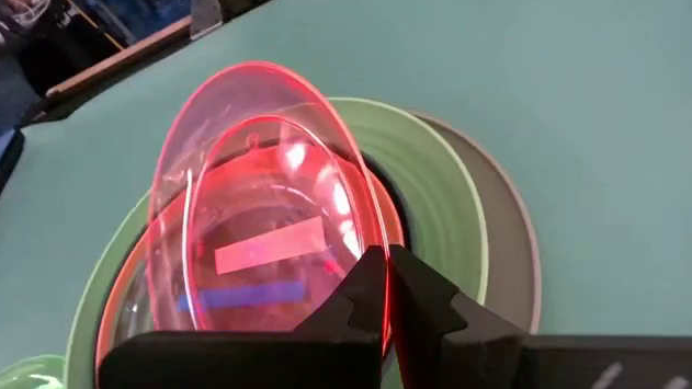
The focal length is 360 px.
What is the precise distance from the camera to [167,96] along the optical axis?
0.450 m

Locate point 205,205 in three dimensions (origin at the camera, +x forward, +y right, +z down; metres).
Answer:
(0.160, -0.063, 0.005)

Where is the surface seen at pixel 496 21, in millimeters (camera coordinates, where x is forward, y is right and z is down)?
(322, 137, -158)

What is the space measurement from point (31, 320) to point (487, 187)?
1.230ft

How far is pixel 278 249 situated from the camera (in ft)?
0.461

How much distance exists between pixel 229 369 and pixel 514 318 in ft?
0.550

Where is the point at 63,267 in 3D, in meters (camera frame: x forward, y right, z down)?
(0.323, -0.259, 0.067)

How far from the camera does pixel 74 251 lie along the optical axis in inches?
13.05

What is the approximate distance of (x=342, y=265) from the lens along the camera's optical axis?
127 millimetres

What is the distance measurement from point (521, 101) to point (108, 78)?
0.581 meters

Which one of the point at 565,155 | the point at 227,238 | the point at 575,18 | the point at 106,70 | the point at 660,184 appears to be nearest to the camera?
the point at 227,238

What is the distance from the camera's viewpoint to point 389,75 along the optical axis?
327 mm

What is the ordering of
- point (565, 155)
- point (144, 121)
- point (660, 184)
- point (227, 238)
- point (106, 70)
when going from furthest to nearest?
1. point (106, 70)
2. point (144, 121)
3. point (565, 155)
4. point (660, 184)
5. point (227, 238)

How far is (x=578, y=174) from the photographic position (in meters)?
0.211

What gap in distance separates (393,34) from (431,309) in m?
0.353

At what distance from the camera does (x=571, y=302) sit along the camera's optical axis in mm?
173

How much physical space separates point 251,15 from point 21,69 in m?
1.920

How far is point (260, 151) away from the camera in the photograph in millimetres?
150

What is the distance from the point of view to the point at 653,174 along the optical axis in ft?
0.644

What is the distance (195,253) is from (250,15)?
457 millimetres

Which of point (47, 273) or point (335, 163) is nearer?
point (335, 163)

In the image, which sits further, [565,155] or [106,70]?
[106,70]

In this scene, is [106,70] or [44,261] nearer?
[44,261]
